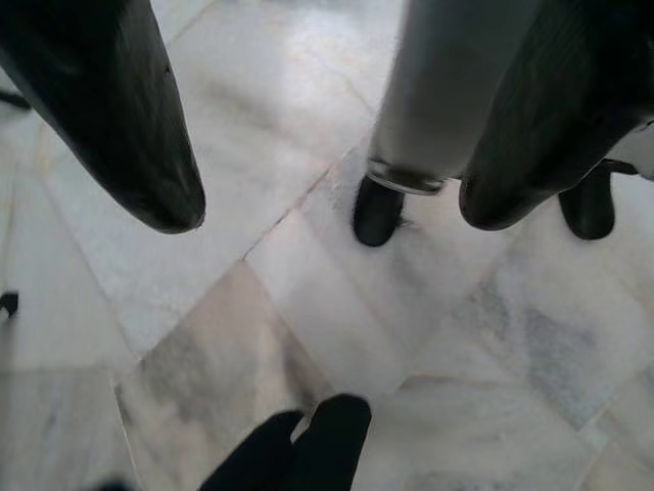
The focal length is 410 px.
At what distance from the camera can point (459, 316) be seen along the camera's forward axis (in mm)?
609

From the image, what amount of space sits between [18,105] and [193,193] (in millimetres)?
748

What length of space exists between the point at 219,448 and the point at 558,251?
59.3cm

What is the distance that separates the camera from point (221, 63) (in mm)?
640

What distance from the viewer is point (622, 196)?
0.60m

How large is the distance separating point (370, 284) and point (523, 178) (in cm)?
54.3

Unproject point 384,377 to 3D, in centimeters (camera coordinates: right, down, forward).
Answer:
(8.6, 19.1, 61.1)

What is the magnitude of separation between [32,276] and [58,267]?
47 millimetres

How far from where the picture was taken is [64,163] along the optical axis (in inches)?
25.64

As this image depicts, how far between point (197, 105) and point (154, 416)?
488mm

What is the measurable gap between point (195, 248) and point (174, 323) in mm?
121

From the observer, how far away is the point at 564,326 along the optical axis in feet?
1.98

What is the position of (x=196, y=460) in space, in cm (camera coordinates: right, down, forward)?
(-20.0, 32.2, 62.0)

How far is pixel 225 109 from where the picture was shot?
636 millimetres

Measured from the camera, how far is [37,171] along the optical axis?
2.146 feet

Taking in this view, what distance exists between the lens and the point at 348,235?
0.62 metres

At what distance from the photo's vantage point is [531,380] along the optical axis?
1.981 feet

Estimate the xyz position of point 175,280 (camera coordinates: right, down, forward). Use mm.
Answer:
(-235, 46, 630)
